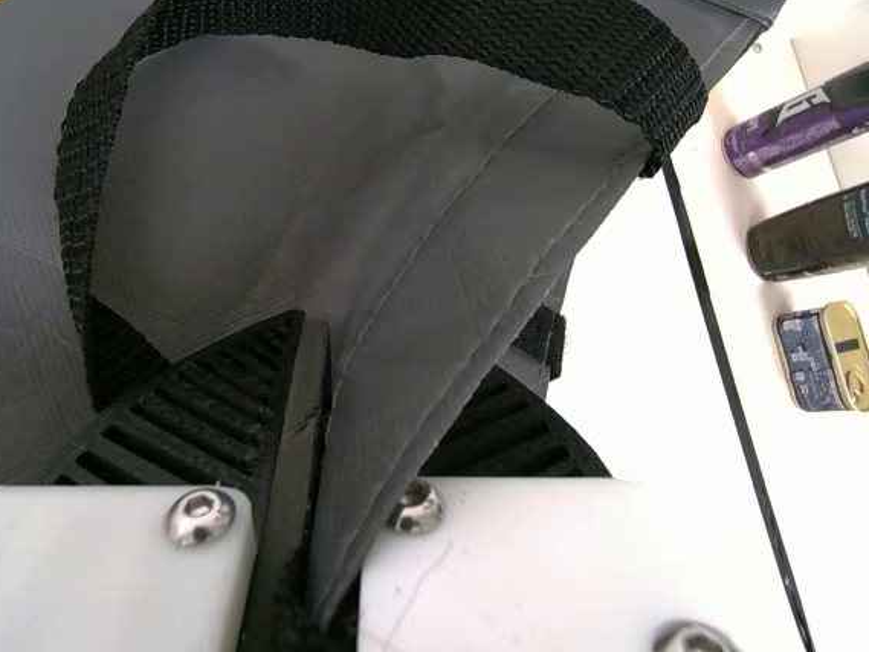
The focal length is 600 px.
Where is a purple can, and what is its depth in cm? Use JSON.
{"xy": [827, 116], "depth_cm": 52.3}
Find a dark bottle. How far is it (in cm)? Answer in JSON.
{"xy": [819, 238], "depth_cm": 52.8}
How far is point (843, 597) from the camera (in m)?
0.524
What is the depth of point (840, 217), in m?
0.509
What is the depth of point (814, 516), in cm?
53.5
